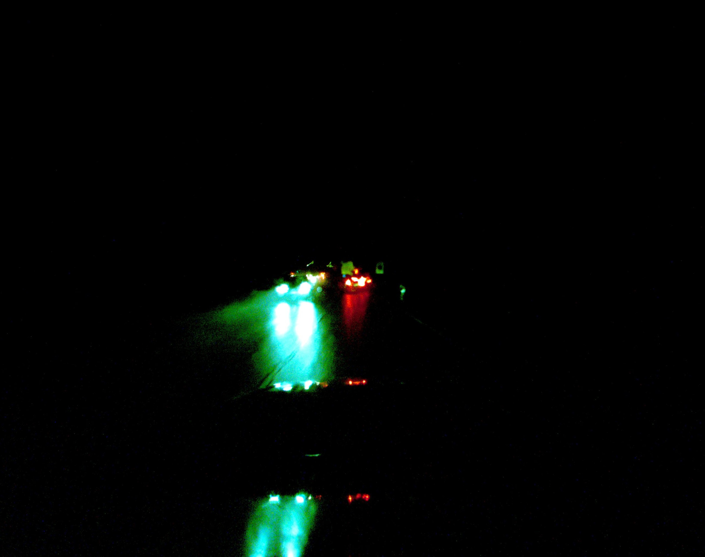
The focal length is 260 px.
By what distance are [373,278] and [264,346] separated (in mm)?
30546

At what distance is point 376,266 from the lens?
36.2 metres

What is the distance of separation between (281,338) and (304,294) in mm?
13617

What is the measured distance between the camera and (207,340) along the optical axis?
22.5ft

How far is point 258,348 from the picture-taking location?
5.87 meters

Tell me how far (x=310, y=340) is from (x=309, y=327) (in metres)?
1.74

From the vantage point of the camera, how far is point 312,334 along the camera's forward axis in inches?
281

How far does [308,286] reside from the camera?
805 inches

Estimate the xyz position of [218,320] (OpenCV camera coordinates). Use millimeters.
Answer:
(-5301, 1645, 10031)

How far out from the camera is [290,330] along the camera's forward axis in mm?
7762

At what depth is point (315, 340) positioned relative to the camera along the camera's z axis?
650 cm

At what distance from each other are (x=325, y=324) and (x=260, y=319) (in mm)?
3081

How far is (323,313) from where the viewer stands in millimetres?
11475

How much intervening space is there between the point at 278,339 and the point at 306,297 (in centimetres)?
1359

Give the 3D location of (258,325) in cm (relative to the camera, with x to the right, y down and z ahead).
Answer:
(-329, 160, 874)

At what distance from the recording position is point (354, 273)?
72.2m

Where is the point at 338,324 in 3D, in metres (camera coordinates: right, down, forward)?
(-0.60, 1.50, 8.50)
